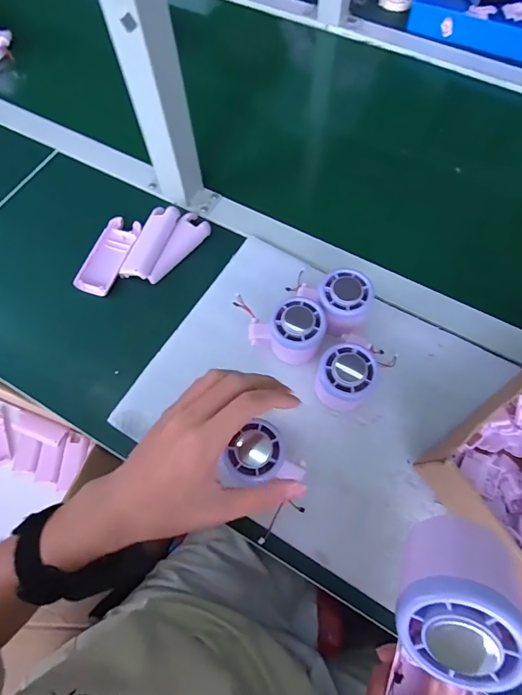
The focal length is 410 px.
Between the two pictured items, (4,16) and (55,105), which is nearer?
(4,16)

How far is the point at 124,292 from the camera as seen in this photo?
487 mm

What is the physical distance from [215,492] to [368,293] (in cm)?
24.7

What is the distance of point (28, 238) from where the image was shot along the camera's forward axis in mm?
620

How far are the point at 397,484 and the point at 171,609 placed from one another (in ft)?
0.912

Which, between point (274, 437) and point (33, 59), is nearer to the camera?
point (274, 437)

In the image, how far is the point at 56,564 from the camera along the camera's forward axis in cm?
27.8

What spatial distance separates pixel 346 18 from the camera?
2.231ft

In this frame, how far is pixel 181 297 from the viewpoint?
47.2 centimetres

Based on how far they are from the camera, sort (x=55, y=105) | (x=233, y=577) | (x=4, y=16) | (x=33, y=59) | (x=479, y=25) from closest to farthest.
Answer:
(x=233, y=577), (x=479, y=25), (x=4, y=16), (x=33, y=59), (x=55, y=105)

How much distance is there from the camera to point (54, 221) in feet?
2.111

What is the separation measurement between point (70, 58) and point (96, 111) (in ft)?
0.817

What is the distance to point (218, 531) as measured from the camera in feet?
1.737

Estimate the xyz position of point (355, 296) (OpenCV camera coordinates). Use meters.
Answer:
(0.096, -0.052, 0.409)

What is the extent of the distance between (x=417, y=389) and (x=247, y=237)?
0.268 metres

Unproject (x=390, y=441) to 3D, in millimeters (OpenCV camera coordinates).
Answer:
(130, 94, 407)

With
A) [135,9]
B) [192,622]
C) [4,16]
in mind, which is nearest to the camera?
[135,9]

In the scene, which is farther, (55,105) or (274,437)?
(55,105)

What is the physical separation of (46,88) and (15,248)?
56.06 inches

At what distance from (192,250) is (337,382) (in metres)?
0.252

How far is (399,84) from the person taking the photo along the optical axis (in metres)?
0.820

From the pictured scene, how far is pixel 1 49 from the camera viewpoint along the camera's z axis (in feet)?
2.193

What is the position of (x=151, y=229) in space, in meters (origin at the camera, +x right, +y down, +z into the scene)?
(-0.134, -0.145, 0.498)
